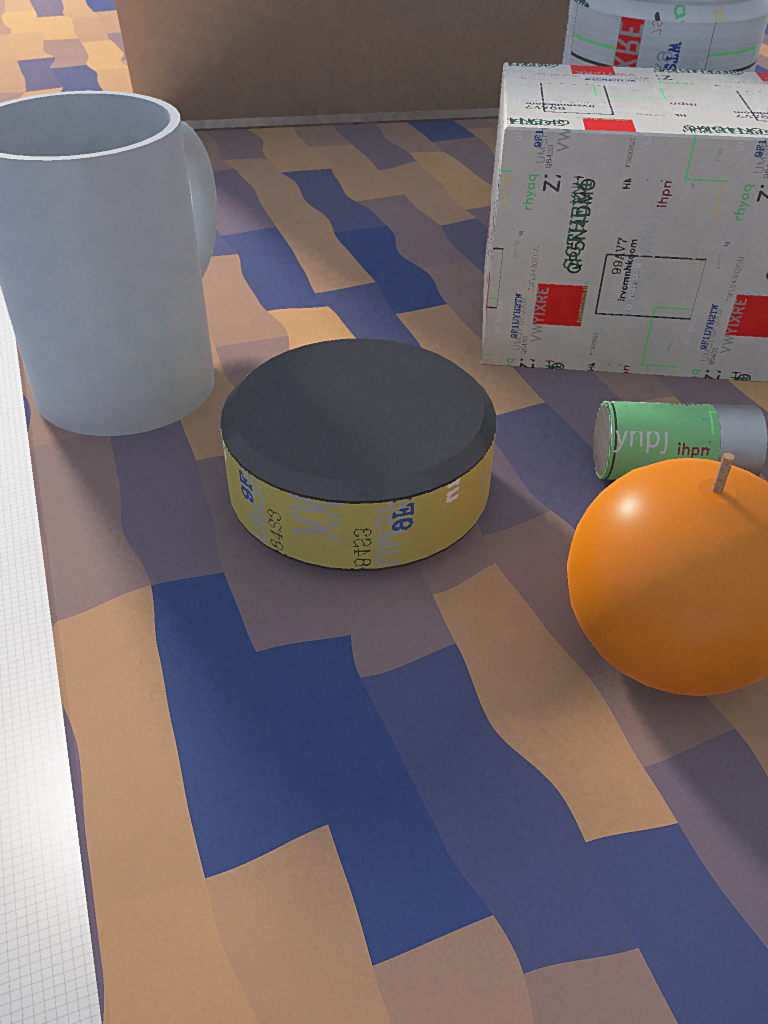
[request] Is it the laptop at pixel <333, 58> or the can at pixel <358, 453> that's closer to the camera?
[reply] The can.
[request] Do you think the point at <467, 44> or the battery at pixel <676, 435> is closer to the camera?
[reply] The battery at pixel <676, 435>.
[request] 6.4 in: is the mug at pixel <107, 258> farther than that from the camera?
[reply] Yes.
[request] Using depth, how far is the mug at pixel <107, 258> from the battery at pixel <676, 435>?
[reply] 7 in.
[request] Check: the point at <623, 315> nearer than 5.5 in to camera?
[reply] No.
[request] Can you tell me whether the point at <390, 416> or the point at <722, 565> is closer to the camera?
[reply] The point at <722, 565>.
